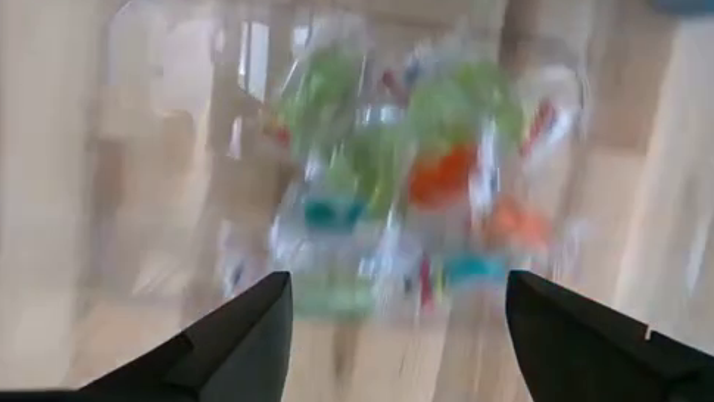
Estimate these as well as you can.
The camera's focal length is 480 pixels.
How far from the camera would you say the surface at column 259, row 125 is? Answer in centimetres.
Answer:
Maybe 22.0 cm.
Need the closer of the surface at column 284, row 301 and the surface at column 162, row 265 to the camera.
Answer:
The surface at column 284, row 301 is in front.
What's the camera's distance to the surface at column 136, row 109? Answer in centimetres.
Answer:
It's roughly 21.4 cm from the lens.
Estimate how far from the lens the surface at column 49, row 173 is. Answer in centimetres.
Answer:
The surface at column 49, row 173 sits about 21.4 cm away.
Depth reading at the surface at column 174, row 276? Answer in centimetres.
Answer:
The camera is 22.6 cm from the surface at column 174, row 276.
